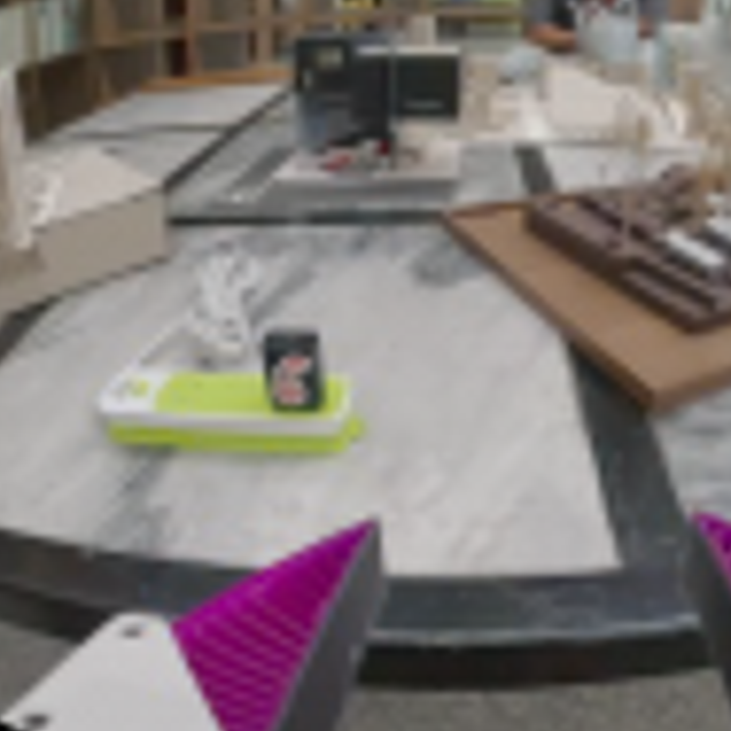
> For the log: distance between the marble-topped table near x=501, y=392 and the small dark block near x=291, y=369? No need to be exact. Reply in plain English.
It's about 7 inches.
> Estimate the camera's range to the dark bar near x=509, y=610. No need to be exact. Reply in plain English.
About 14 inches.
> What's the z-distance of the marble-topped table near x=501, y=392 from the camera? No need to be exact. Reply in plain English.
Roughly 21 inches from the viewpoint.
